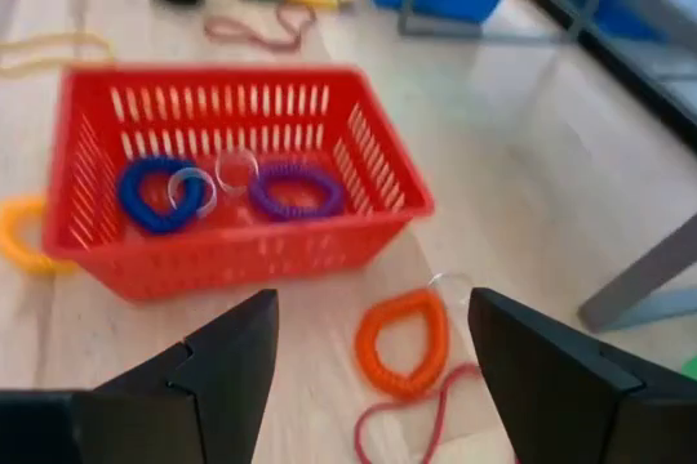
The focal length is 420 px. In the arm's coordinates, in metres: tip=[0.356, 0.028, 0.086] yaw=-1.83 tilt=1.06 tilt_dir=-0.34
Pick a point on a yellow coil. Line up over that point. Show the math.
Yellow coil: at (13, 235)
Spot straight below the gripper: (328, 413)
Error right in the picture: about -0.156 m
Error up in the picture: about 0.072 m
Picture right, in the arm's axes = (cos(yaw), sin(yaw)) = (cos(-1.83), sin(-1.83)) = (-0.256, -0.967)
Picture up, in the arm's axes = (-sin(yaw), cos(yaw)) = (0.967, -0.256)
Move = error right * picture right + error up * picture up = -0.156 * (-0.256, -0.967) + 0.072 * (0.967, -0.256) = (0.110, 0.132) m
New position = tip + move = (0.356, 0.028) + (0.110, 0.132) = (0.466, 0.160) m
Length of the move = sqrt(0.110^2 + 0.132^2) = 0.172 m
Lined up already (within 0.02 m)? 0.172 >= 0.02, so no
